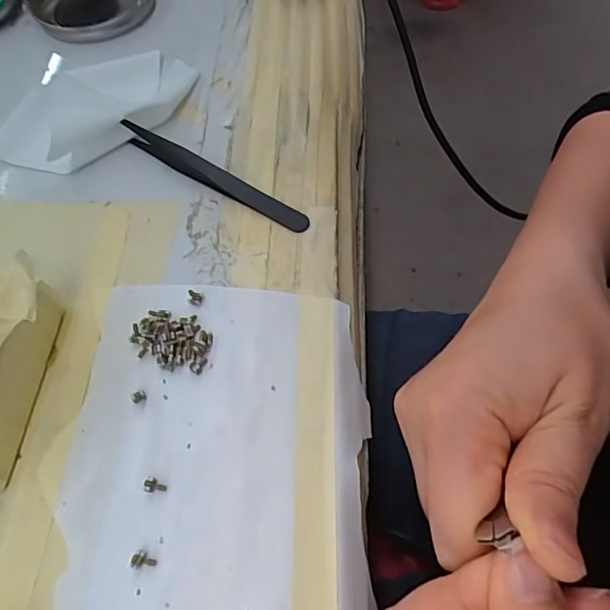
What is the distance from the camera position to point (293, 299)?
228mm

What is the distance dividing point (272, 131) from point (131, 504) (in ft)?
0.631

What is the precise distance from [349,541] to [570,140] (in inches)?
10.50

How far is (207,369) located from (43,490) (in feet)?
0.242

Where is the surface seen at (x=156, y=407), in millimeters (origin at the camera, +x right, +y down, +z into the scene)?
(-59, 41, 207)

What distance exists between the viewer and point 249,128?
0.280 m

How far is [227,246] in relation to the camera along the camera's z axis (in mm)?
246

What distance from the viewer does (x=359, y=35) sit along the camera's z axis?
1.110ft

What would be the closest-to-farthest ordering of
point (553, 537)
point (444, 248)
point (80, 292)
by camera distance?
point (553, 537), point (80, 292), point (444, 248)

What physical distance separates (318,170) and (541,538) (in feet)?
0.638

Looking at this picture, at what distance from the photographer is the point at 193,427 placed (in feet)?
0.667

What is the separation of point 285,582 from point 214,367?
84mm

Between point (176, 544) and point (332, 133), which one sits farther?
point (332, 133)

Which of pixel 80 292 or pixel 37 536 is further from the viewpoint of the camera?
pixel 80 292

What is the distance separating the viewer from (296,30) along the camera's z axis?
309 mm

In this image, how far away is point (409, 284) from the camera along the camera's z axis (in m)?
1.135

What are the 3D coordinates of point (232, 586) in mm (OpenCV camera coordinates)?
(-24, 95, 175)

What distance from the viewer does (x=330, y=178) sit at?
26.5 centimetres

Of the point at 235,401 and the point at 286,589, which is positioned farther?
the point at 235,401

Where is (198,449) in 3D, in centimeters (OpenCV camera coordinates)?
(-4.1, 5.5, 19.9)

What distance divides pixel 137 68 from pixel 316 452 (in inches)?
9.69

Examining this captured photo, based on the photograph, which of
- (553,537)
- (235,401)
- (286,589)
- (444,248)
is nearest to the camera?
(553,537)

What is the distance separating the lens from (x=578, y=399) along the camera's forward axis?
159 millimetres
